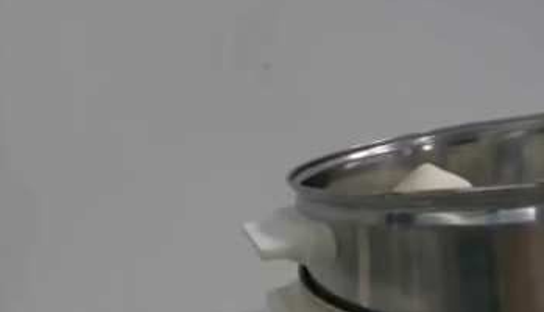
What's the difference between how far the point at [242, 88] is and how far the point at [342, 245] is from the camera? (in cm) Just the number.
38.2
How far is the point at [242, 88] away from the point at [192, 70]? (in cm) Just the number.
6.7
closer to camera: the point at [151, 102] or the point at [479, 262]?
point at [479, 262]
